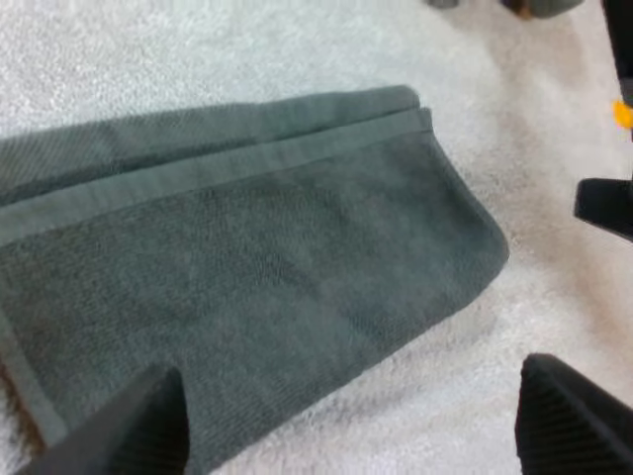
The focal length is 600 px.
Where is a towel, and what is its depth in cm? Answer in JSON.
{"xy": [262, 249], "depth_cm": 29.6}
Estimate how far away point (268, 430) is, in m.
0.278
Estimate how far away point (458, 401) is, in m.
0.372
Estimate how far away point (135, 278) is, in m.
0.251
